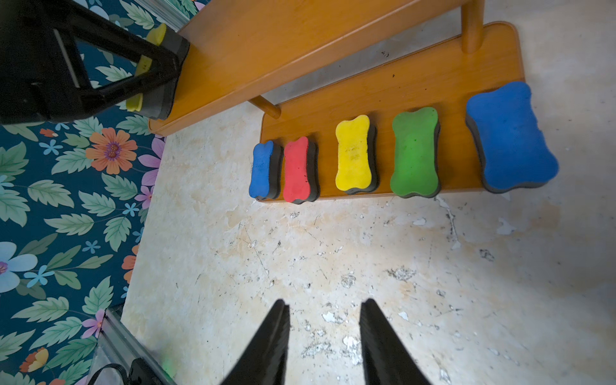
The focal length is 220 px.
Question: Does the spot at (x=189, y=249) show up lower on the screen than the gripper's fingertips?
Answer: no

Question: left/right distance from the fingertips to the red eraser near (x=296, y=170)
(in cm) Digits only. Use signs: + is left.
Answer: +2.5

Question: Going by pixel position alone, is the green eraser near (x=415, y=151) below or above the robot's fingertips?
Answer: above

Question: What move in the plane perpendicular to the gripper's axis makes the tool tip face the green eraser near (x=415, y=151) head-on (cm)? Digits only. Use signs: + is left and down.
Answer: (-8.0, -3.2)

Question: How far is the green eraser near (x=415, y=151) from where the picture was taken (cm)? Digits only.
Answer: 18.0

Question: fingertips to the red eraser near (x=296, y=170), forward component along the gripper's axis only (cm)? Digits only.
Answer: 16.5

